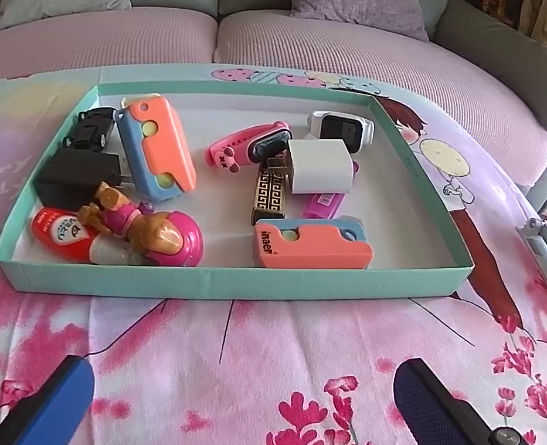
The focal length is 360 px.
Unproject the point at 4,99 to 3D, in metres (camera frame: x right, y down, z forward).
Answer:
(-0.341, -0.171, 0.354)

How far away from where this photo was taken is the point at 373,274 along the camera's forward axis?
195 millimetres

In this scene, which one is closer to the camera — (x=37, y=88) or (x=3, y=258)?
(x=3, y=258)

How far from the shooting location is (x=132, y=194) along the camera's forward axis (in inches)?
9.63

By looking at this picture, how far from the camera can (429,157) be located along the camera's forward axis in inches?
13.26

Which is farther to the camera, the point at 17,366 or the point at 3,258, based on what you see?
the point at 3,258

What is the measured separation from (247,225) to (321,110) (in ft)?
0.618

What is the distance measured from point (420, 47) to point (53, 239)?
3.036 feet

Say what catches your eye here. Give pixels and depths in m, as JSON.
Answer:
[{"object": "black charger", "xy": [75, 183], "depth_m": 0.214}, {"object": "smartwatch", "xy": [343, 127], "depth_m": 0.306}, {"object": "white charger cube", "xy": [319, 165], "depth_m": 0.241}, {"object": "teal tray", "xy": [234, 282], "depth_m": 0.187}, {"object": "black toy car", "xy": [91, 127], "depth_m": 0.263}]

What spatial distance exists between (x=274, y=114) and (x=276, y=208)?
158 millimetres

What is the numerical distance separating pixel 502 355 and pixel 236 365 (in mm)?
170

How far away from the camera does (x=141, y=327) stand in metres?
0.177

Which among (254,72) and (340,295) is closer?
(340,295)

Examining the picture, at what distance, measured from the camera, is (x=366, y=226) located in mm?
255

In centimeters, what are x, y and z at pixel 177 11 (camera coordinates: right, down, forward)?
(-23.7, -56.3, 81.2)

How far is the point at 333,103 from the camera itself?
1.199 feet

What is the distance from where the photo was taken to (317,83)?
0.451 metres

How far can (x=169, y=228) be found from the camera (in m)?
0.179
